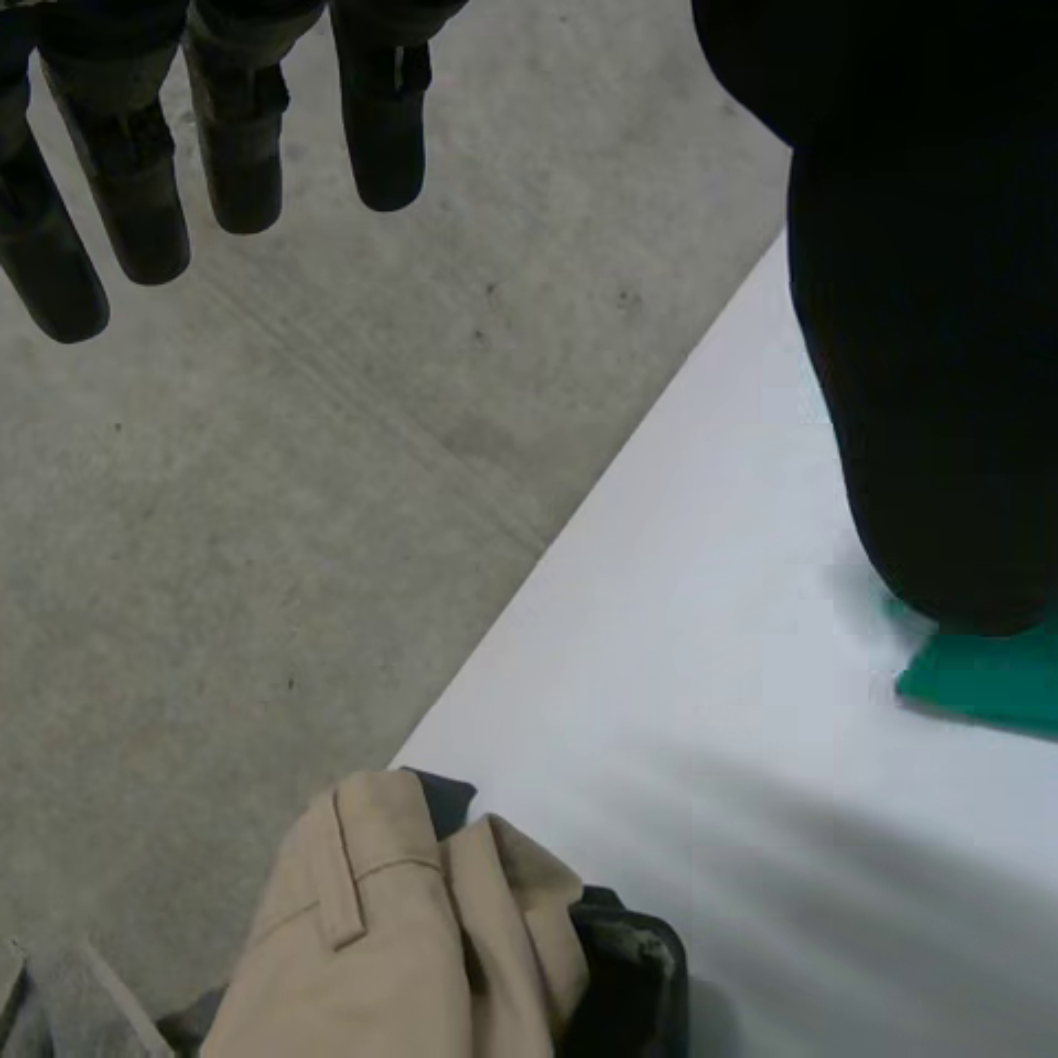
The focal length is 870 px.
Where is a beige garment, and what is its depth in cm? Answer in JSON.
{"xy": [397, 946], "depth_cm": 25.2}
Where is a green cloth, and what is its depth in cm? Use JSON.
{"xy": [1043, 682], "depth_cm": 25.4}
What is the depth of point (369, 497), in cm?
67.5
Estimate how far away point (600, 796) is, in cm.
39.8
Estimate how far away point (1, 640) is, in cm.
60.9
